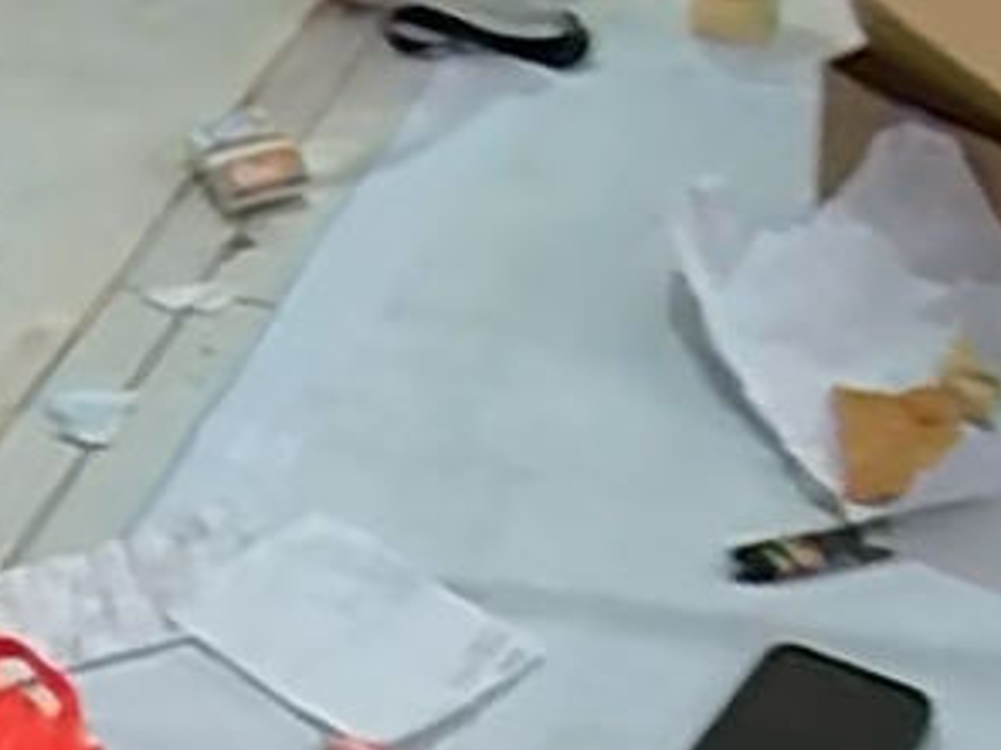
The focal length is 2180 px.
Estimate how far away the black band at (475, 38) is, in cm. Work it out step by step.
Endpoints: (383, 30), (592, 44)
Real size ≈ 14.9 cm
Apparent size = √((592 − 383)² + (44 − 30)²) = 209 px
Distance = focal length × real size ÷ apparent size = 2180 × 14.9 ÷ 209 = 155.4 cm
